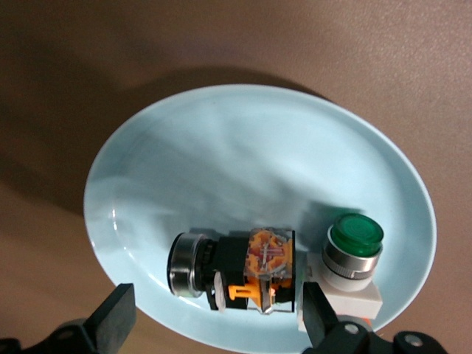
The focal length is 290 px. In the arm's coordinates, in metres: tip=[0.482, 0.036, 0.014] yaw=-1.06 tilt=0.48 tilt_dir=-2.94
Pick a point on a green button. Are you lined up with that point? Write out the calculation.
Green button: pixel (355, 258)
Where the gripper would land: (227, 260)
Error right in the picture: about 0.066 m
Error up in the picture: about 0.040 m
Picture right, in the arm's axes = (cos(yaw), sin(yaw)) = (cos(-1.06), sin(-1.06)) = (0.489, -0.872)
Picture up, in the arm's axes = (-sin(yaw), cos(yaw)) = (0.872, 0.489)
Move = error right * picture right + error up * picture up = 0.066 * (0.489, -0.872) + 0.040 * (0.872, 0.489) = (0.067, -0.038) m
Target = tip + move = (0.482, 0.036) + (0.067, -0.038) = (0.549, -0.002) m
Length of the move = sqrt(0.067^2 + (-0.038)^2) = 0.077 m
Lined up (within 0.02 m)? 0.077 >= 0.02, so no
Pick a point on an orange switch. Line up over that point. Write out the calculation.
Orange switch: pixel (244, 268)
Where the gripper would land: (227, 260)
Error right in the picture: about 0.015 m
Error up in the picture: about 0.031 m (as if seen from straight overhead; perspective puts the point's pixel below the landing spot)
Picture right, in the arm's axes = (cos(yaw), sin(yaw)) = (cos(-1.06), sin(-1.06)) = (0.489, -0.872)
Picture up, in the arm's axes = (-sin(yaw), cos(yaw)) = (0.872, 0.489)
Move = error right * picture right + error up * picture up = 0.015 * (0.489, -0.872) + 0.031 * (0.872, 0.489) = (0.034, 0.002) m
Target = tip + move = (0.482, 0.036) + (0.034, 0.002) = (0.516, 0.038) m
Length of the move = sqrt(0.034^2 + 0.002^2) = 0.034 m
Lined up to begin with (within 0.02 m)? 0.034 >= 0.02, so no
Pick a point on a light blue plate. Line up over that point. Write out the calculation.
Light blue plate: pixel (244, 163)
Where the gripper would land: (227, 260)
Error right in the picture: about 0.012 m
Error up in the picture: about 0.072 m
Picture right, in the arm's axes = (cos(yaw), sin(yaw)) = (cos(-1.06), sin(-1.06)) = (0.489, -0.872)
Picture up, in the arm's axes = (-sin(yaw), cos(yaw)) = (0.872, 0.489)
Move = error right * picture right + error up * picture up = 0.012 * (0.489, -0.872) + 0.072 * (0.872, 0.489) = (0.069, 0.025) m
Target = tip + move = (0.482, 0.036) + (0.069, 0.025) = (0.551, 0.061) m
Length of the move = sqrt(0.069^2 + 0.025^2) = 0.073 m
Lined up to begin with (within 0.02 m)? 0.073 >= 0.02, so no
